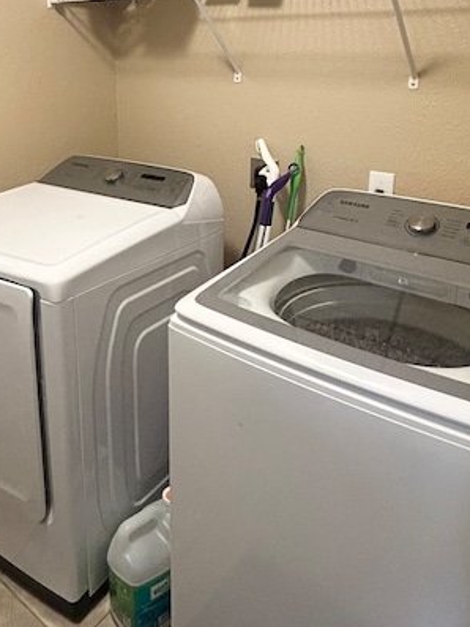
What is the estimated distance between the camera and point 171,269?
1569mm

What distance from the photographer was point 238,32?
1.73m

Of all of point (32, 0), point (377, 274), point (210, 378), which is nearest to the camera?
point (210, 378)

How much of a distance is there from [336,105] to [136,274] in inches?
33.1

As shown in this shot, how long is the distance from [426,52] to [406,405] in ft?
3.55

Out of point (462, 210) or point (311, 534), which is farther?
point (462, 210)

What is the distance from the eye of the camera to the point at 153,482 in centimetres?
178

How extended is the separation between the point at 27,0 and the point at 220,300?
141 centimetres

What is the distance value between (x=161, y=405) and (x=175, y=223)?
1.78ft

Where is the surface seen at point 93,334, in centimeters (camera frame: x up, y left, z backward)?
(-3, 35, -138)

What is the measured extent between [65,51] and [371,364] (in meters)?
1.67

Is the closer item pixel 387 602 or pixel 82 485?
pixel 387 602

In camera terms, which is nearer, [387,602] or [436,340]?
[387,602]

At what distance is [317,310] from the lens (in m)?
1.33

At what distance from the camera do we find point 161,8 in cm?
186

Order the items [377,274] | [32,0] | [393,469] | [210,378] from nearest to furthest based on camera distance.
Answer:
[393,469], [210,378], [377,274], [32,0]

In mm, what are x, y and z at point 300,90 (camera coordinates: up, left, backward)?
(754, -221, -1694)

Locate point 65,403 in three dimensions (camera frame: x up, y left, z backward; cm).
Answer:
(-19, 41, -138)

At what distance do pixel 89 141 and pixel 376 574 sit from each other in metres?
1.77

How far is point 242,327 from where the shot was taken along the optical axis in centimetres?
104

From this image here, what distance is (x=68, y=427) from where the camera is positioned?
1.42 meters

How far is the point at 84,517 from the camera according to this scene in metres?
1.57

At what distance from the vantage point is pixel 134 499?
173 centimetres
